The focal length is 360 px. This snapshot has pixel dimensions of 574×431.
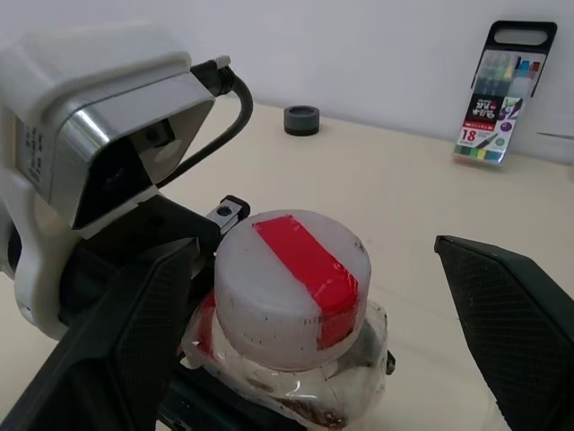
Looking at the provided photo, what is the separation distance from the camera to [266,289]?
0.259 feet

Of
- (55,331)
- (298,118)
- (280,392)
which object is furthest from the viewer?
(298,118)

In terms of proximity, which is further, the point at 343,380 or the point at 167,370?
the point at 343,380

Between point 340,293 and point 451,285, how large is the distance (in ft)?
0.117

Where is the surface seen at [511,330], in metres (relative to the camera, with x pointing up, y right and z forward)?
(-0.023, 0.046, 0.070)

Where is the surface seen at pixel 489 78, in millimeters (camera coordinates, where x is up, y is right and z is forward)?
(192, 289, 483)

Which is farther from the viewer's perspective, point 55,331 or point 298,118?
point 298,118

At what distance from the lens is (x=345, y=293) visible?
0.079m

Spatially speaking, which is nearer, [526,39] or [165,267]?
[165,267]

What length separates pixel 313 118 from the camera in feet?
1.974

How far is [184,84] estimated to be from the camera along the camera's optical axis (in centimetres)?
8.9

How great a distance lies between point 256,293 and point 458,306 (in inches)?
2.09

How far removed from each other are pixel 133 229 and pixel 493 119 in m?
0.516

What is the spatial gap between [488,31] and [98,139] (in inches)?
23.11

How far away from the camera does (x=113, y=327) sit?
6.0cm

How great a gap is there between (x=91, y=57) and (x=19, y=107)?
0.71 inches

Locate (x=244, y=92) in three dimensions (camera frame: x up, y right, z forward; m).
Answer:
(0.055, -0.017, 0.155)

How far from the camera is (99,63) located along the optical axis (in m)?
0.077

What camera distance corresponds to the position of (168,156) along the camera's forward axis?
4.47 inches

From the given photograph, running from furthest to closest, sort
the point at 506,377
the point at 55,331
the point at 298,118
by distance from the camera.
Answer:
the point at 298,118 > the point at 55,331 > the point at 506,377

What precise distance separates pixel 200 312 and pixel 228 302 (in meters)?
0.037

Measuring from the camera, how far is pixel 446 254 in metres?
0.095

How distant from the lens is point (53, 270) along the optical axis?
0.374 feet
